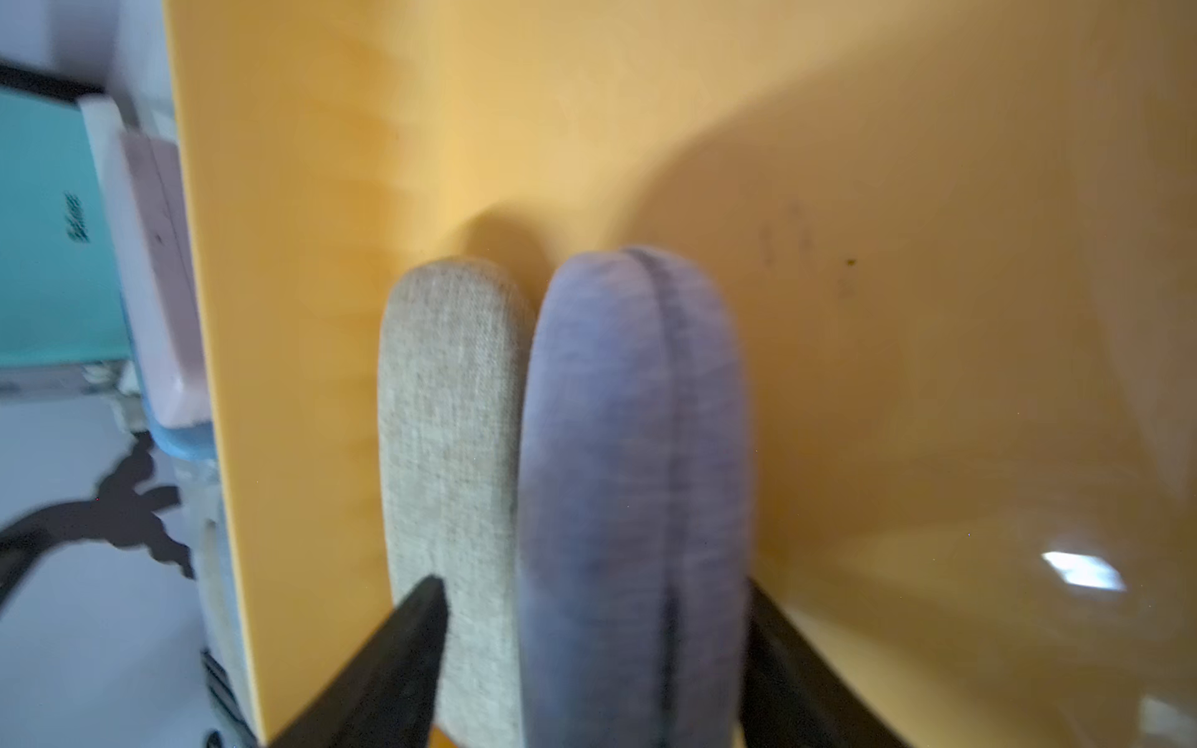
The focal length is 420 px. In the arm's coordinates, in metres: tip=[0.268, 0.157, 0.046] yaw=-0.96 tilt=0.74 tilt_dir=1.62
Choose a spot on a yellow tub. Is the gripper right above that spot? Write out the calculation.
Yellow tub: pixel (920, 172)
Going straight down, the gripper lands at: (588, 603)
Error right in the picture ≈ 0.054 m
Error up in the picture ≈ 0.086 m
Picture right, in the arm's axes = (cos(yaw), sin(yaw)) = (cos(-0.96), sin(-0.96)) = (0.574, -0.819)
Picture up, in the arm's axes = (-sin(yaw), cos(yaw)) = (0.819, 0.574)
Move = error right × picture right + error up × picture up = 0.054 × (0.574, -0.819) + 0.086 × (0.819, 0.574) = (0.101, 0.005) m
New position = tip + move = (0.268, 0.157) + (0.101, 0.005) = (0.369, 0.162) m
Distance to move = √(0.101² + 0.005²) = 0.101 m
Lined up (within 0.02 m)? 0.101 ≥ 0.02, so no
